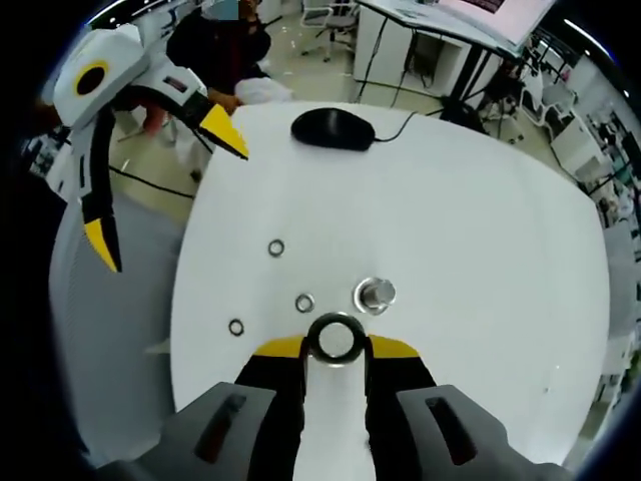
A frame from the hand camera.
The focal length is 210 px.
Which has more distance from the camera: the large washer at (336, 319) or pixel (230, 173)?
Pixel (230, 173).
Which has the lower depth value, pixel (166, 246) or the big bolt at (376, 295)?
It looks like the big bolt at (376, 295) is nearer.
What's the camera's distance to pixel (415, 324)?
Somewhere near 19.8 centimeters.
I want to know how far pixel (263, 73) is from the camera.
Roughly 71.3 centimeters.
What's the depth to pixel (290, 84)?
Roughly 142.9 centimeters from the viewpoint.
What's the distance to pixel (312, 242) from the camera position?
Pixel (312, 242) sits about 22.4 centimeters away.
